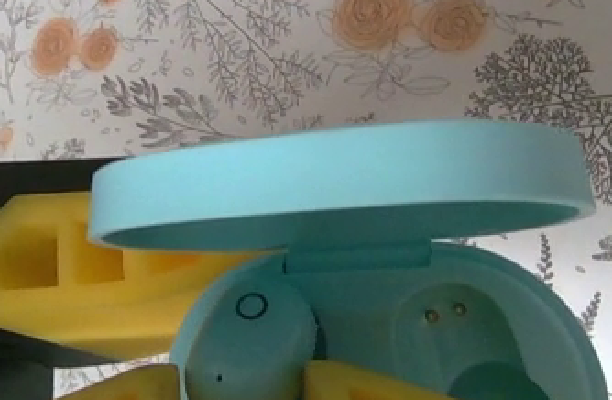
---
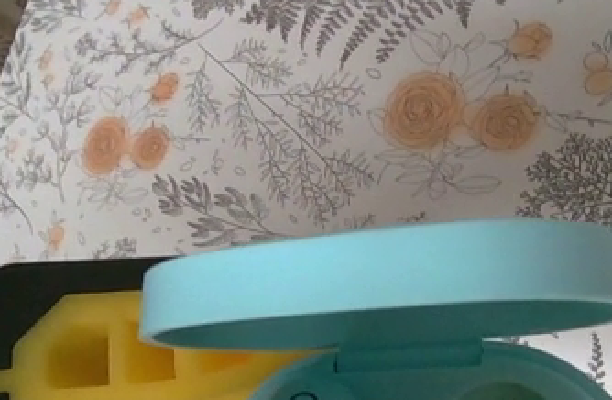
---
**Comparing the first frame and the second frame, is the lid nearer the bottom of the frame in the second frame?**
Yes

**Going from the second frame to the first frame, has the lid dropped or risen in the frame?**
Risen

